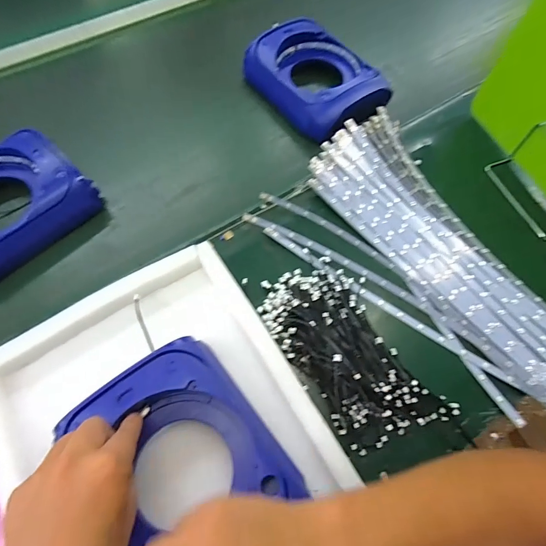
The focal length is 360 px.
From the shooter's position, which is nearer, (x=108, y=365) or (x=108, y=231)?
(x=108, y=365)

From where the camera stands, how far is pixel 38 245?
49.3 cm

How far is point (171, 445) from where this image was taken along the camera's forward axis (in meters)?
0.35

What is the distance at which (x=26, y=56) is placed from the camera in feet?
2.41

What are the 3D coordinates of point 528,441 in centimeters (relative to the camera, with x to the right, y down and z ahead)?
(56.9, 37.5, 78.1)

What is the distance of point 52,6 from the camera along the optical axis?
3.410 ft

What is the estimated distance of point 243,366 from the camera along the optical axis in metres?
0.40

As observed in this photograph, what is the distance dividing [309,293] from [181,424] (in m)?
0.21

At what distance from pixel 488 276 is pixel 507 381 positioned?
0.418 ft

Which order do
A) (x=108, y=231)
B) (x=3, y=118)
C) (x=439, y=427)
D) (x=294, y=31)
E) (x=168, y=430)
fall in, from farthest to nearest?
1. (x=3, y=118)
2. (x=294, y=31)
3. (x=108, y=231)
4. (x=439, y=427)
5. (x=168, y=430)

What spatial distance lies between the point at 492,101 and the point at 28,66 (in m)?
0.88

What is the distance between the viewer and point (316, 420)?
358 millimetres

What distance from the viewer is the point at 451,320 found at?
0.45 metres

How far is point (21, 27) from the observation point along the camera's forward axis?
101.5 cm

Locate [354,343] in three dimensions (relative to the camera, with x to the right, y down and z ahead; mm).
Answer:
(98, 85, 427)

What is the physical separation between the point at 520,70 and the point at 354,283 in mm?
412

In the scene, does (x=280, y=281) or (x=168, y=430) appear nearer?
(x=168, y=430)

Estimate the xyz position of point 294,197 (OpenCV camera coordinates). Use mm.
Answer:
(34, -116, 550)

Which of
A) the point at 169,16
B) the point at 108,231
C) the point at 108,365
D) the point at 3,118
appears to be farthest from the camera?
the point at 169,16

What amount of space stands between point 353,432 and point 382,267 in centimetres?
21.7

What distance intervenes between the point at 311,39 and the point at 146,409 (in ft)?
2.19

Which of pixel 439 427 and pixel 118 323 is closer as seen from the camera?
pixel 439 427

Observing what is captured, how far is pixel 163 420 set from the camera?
0.36 meters
